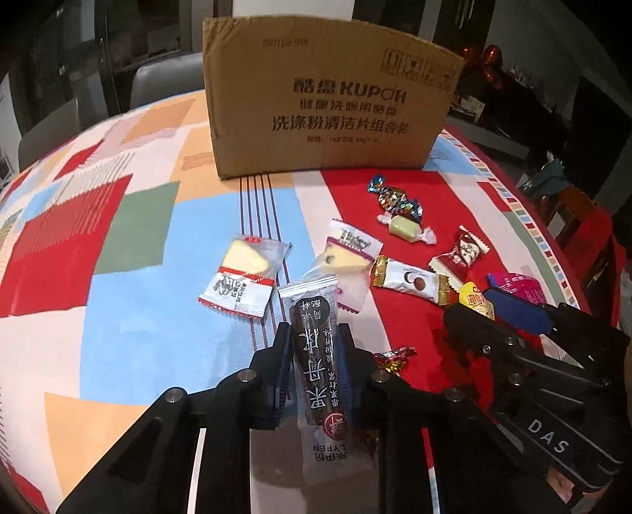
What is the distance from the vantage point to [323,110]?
0.565 feet

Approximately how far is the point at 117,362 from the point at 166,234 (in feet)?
0.351

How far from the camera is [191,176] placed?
21.4 cm

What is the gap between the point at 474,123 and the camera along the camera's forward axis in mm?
1745

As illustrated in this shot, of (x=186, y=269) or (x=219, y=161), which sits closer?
(x=186, y=269)

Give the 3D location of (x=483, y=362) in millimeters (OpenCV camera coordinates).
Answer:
(122, 67, 134)

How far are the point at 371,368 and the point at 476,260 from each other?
6.67 inches

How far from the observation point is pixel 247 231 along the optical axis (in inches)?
7.01

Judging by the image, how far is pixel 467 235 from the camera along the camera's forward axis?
0.181 meters

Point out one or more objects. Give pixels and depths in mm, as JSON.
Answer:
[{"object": "cardboard box", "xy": [328, 102], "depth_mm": 167}, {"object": "long dark snack bar", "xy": [316, 347], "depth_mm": 113}, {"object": "table", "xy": [118, 316], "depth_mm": 127}]

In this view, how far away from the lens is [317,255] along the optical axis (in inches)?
6.73

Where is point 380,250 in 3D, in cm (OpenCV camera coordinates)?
(5.0, -1.4, 17.5)

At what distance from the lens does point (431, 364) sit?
0.133 m

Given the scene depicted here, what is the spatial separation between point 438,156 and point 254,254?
0.301 m

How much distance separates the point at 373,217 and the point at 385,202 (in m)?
0.020

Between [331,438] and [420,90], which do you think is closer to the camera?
[331,438]

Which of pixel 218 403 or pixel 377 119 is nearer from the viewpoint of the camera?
pixel 218 403

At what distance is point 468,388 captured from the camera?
0.406 ft
